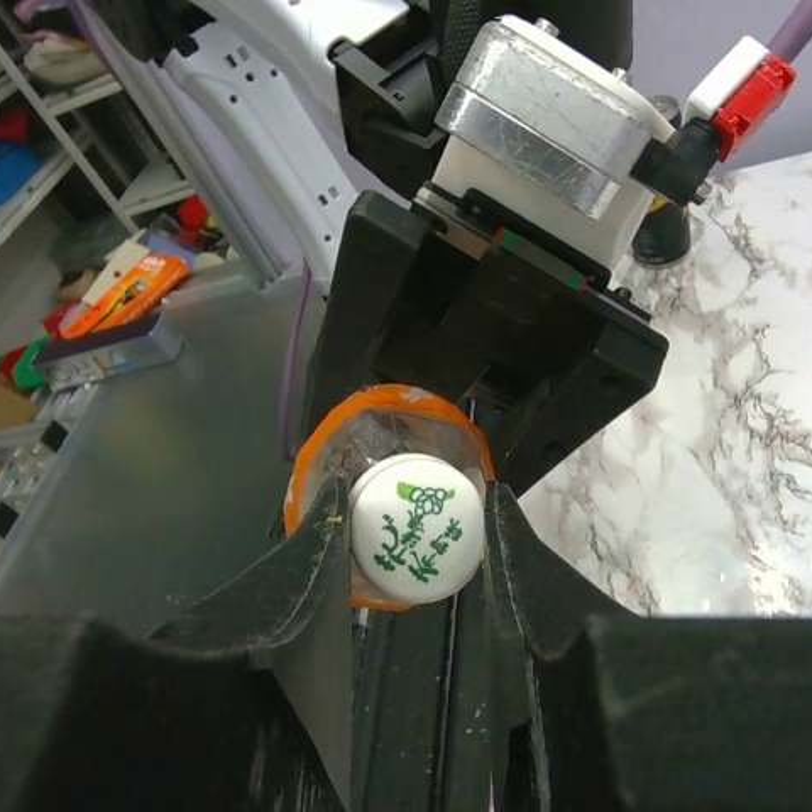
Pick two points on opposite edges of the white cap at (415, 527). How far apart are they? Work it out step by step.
True size ≈ 3.1 cm
Edges: (413, 453), (419, 602)
Apparent size = √((419 − 413)² + (602 − 453)²) = 149 px
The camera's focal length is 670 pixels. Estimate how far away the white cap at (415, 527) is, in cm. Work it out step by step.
Distance = focal length × true size ÷ apparent size = 670 × 3.1 ÷ 149 = 13.9 cm
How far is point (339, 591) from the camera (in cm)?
9.6
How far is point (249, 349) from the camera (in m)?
0.780
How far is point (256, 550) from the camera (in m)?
0.566
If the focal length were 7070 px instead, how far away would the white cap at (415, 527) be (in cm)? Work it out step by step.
Distance = focal length × true size ÷ apparent size = 7070 × 3.1 ÷ 149 = 147.1 cm
